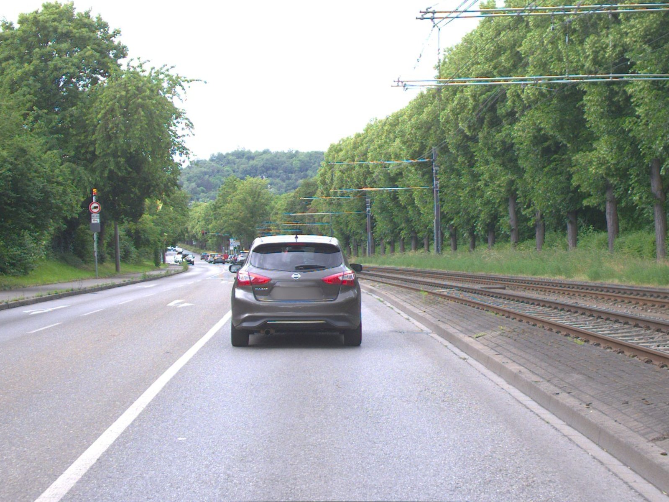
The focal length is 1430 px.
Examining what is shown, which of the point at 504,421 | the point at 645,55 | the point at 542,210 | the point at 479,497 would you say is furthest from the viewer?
the point at 542,210

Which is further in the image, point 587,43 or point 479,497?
point 587,43

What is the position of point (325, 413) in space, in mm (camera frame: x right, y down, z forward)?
(-70, 1339, 11906)

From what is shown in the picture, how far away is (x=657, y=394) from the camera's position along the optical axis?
36.8 ft

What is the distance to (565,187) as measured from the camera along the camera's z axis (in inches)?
2646

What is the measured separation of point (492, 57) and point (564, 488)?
225 feet

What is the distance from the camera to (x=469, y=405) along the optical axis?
1254 cm

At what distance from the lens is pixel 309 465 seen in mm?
9219

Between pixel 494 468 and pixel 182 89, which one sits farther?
pixel 182 89

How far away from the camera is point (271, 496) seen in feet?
26.9

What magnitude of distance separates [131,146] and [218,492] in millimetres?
71561

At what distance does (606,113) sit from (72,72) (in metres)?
34.2

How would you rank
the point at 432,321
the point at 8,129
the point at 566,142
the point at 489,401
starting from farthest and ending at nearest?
the point at 566,142, the point at 8,129, the point at 432,321, the point at 489,401

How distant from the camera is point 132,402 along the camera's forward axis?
41.3 feet

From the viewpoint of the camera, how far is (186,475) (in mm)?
8984

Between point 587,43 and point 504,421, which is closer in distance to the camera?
point 504,421

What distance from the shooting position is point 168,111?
250 ft

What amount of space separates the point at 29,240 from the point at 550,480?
50412 mm

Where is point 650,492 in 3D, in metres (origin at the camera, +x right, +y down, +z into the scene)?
(1.85, 1.41, 8.40)

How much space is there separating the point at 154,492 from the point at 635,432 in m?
3.54

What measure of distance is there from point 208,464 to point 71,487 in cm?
124

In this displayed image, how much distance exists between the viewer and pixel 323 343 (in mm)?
19907

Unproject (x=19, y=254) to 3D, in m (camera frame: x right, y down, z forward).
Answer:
(-12.33, 0.16, 56.17)
